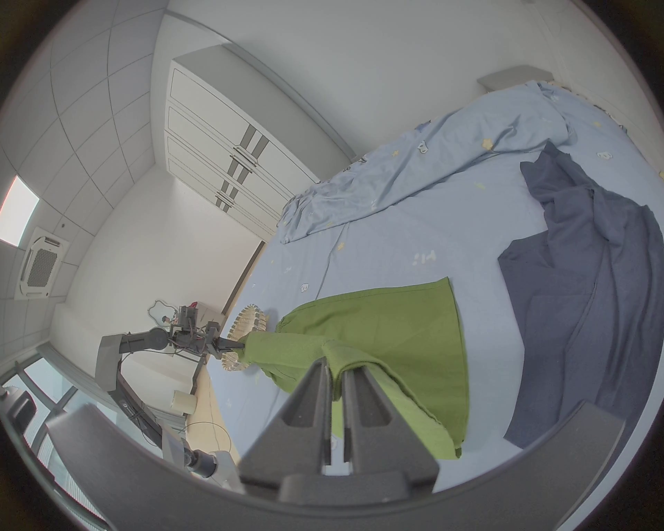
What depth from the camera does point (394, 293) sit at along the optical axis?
342mm

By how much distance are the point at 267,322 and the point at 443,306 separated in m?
0.621

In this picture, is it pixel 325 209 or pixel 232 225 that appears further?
pixel 232 225

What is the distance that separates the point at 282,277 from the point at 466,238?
0.719 meters

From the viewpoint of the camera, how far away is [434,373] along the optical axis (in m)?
0.216

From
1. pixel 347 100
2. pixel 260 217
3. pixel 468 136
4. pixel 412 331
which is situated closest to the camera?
pixel 412 331

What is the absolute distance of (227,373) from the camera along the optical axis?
0.694 metres

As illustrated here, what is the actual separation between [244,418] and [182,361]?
335.7cm

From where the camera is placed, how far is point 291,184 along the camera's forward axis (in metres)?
1.383

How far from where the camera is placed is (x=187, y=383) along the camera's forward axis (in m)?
2.387

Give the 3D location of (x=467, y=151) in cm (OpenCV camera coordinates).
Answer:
(36.3, -30.5, 35.4)

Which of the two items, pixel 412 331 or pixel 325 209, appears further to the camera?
pixel 325 209

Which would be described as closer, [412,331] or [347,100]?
[412,331]

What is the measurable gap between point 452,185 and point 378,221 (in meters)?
0.233

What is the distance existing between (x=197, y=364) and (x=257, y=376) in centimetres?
340.0

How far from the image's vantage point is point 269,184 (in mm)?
1447

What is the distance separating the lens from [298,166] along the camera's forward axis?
1.196m

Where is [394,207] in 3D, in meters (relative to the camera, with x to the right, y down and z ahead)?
(0.191, -0.175, 0.511)

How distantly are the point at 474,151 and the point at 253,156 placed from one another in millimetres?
1436

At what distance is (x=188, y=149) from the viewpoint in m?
1.271

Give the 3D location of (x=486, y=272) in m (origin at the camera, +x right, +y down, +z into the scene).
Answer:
(0.259, 0.011, 0.240)

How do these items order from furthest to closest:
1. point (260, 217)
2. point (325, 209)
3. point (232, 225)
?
point (232, 225)
point (260, 217)
point (325, 209)

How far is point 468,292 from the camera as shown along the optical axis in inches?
9.82
